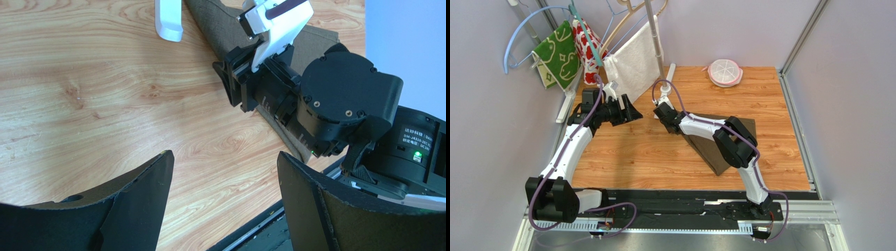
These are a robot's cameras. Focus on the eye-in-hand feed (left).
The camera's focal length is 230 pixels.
pointing line of jaws within 2 cm of the napkin near x=214, y=20
a. No
b. Yes
=> a
gripper pushed 10 cm where it points... still short of the napkin near x=214, y=20?
a. No
b. Yes
=> b
